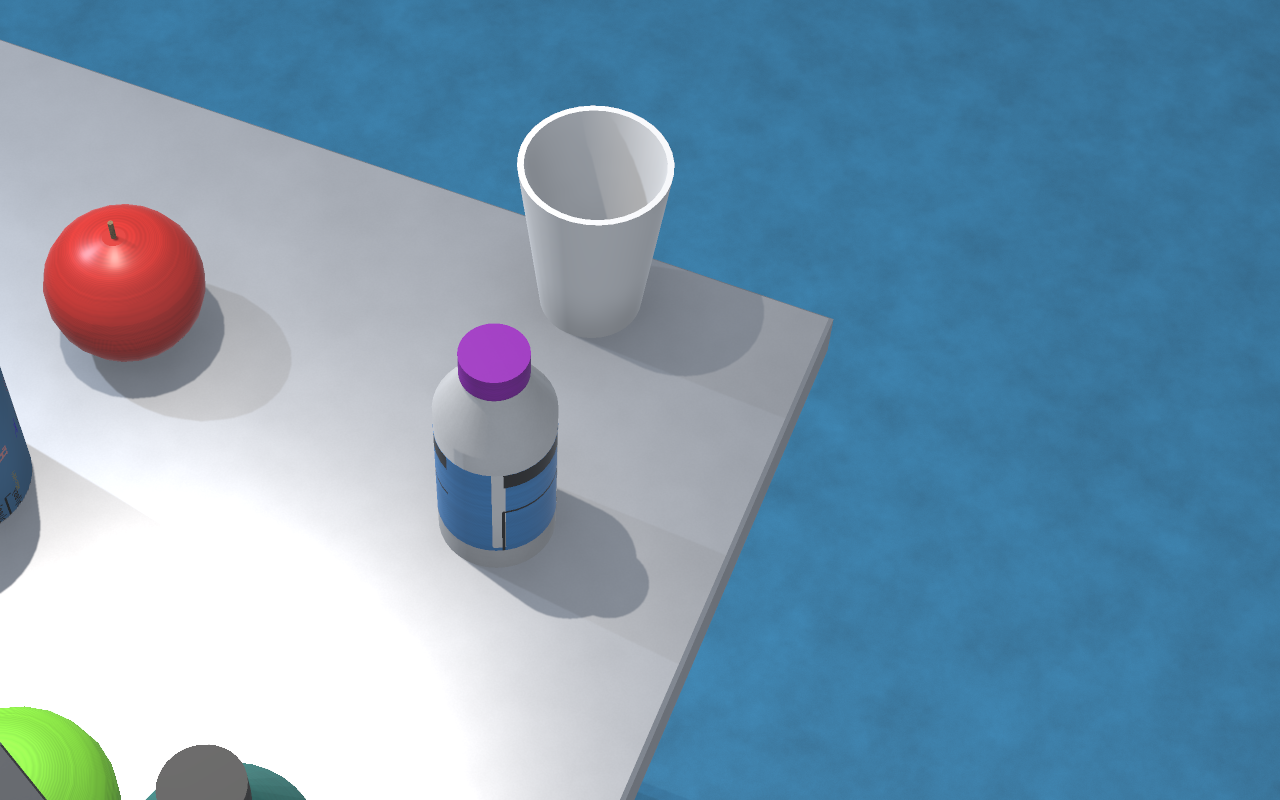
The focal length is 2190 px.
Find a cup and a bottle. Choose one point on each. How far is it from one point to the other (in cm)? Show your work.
Cup: pixel (593, 185), depth ≈ 104.3 cm
Bottle: pixel (495, 450), depth ≈ 90.6 cm
Offset in the image plane ≈ 12.9 cm
Depth offset = 104.3 - 90.6 = 13.7 cm
Distance = √(offset in the image plane² + depth offset²) = √(12.9² + 13.7²) = 18.8 cm
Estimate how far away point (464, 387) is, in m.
0.896
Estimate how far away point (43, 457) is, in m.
1.004
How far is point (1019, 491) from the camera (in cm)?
206.5
